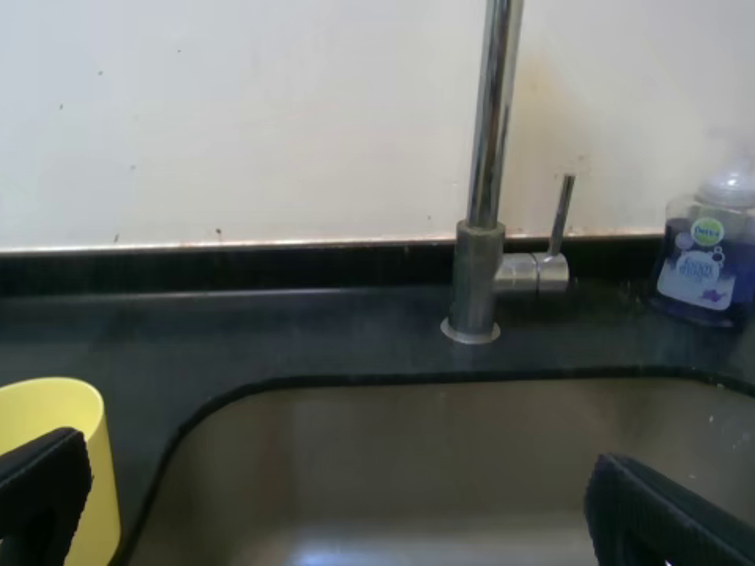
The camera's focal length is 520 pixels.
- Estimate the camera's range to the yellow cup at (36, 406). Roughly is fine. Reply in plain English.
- 25 cm from the camera.
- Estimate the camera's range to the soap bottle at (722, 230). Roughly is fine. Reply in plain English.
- 36 cm from the camera.
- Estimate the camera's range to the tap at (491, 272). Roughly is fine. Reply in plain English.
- 35 cm from the camera.
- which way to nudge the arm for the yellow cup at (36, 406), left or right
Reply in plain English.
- Confirmed: left.
